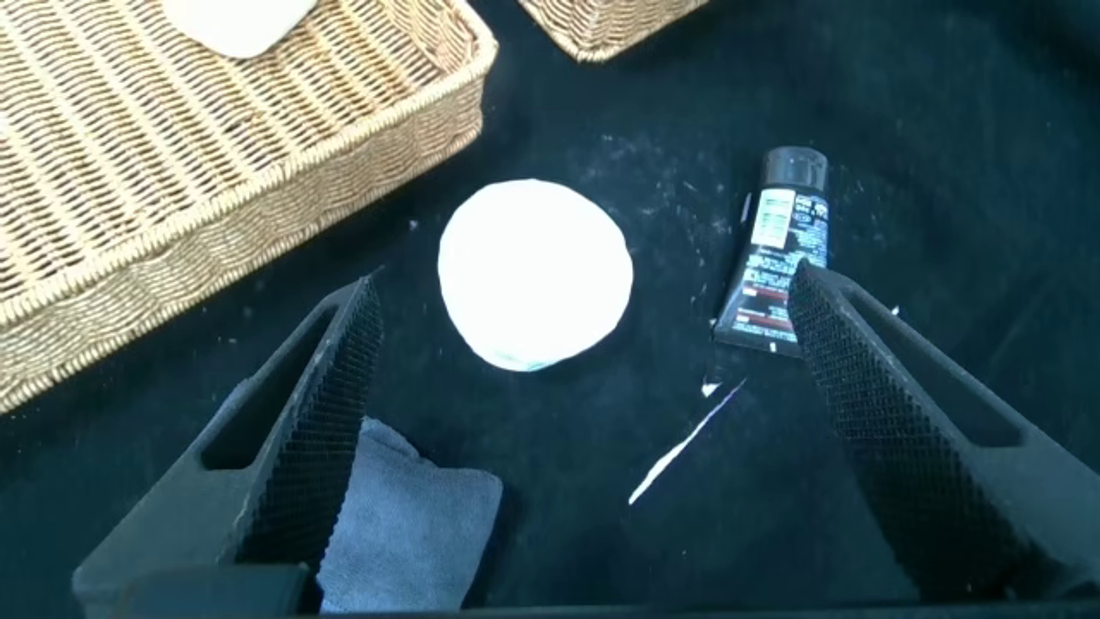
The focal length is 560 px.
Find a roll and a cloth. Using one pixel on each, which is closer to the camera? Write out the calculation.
Roll: pixel (535, 274), depth ≈ 29.3 cm
Cloth: pixel (404, 542), depth ≈ 23.1 cm
Comparison: 23.1 < 29.3
Answer: cloth
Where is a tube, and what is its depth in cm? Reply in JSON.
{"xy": [777, 250], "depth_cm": 33.8}
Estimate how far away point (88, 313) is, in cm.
24.1
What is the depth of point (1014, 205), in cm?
43.1
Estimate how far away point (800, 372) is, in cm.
34.4
